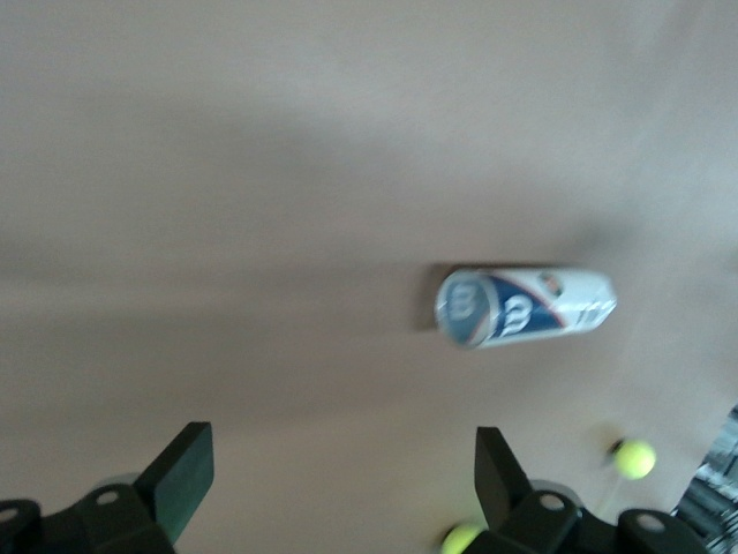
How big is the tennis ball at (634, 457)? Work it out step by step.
Physical span ~ 7.3 cm
Edges: (634, 440), (634, 479)
Span in the image = 479 - 440 = 39 px
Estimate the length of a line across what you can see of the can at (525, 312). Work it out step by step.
Physical span ~ 7.3 cm
Edges: (524, 268), (526, 340)
Span in the image = sqrt((526 - 524)**2 + (340 - 268)**2) = 72 px
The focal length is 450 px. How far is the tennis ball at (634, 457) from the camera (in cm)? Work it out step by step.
Distance from the camera = focal length * physical span / span in the image = 450 * 7.3 / 39 = 84.2 cm
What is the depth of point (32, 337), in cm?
27.2
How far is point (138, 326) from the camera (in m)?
0.303
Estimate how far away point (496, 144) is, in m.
0.412
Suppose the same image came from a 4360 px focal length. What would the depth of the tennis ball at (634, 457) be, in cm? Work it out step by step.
Distance from the camera = focal length * physical span / span in the image = 4360 * 7.3 / 39 = 816.1 cm
